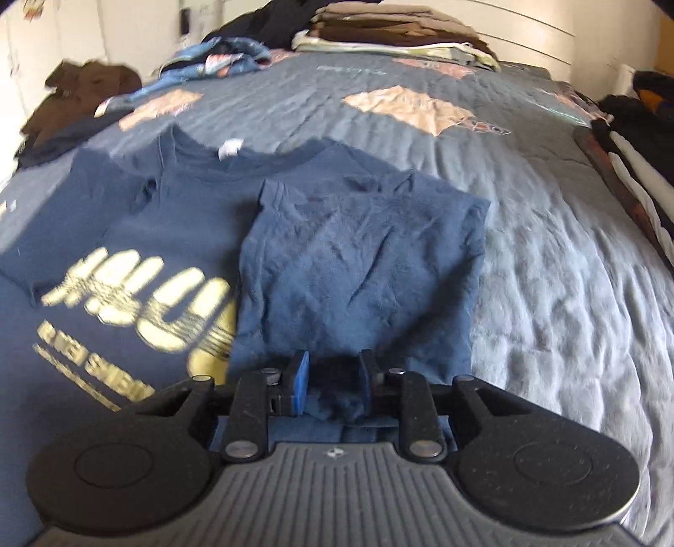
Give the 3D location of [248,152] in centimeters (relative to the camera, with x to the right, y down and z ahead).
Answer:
(-9.2, -14.3, 31.1)

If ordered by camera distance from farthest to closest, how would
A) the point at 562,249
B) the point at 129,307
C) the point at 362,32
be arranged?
1. the point at 362,32
2. the point at 562,249
3. the point at 129,307

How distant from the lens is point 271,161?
0.289 meters

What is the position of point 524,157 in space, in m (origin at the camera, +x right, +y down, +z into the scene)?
(0.250, -0.164, 0.330)

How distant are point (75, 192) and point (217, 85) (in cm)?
49.9

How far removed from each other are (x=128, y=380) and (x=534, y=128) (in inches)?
25.37

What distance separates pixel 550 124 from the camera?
0.463 meters

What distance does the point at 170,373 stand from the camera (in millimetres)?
153

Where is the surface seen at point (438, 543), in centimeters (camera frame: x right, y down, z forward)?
(1.7, 4.1, 3.5)

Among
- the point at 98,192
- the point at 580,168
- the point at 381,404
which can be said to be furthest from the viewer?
the point at 580,168

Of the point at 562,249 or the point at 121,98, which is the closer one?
the point at 562,249

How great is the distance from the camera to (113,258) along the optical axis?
0.689ft

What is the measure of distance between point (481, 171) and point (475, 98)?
373mm

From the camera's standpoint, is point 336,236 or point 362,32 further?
point 362,32

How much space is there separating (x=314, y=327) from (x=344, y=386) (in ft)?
0.128

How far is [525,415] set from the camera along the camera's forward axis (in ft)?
0.225

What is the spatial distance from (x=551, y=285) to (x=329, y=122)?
0.334 meters

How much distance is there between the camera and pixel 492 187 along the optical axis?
27.4 cm

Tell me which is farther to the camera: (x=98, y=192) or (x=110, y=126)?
(x=110, y=126)

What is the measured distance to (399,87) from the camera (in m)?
0.531

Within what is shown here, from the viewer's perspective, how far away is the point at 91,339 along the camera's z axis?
0.533 feet

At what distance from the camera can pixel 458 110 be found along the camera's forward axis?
1.474 feet

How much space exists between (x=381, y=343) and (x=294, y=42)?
112.8 centimetres
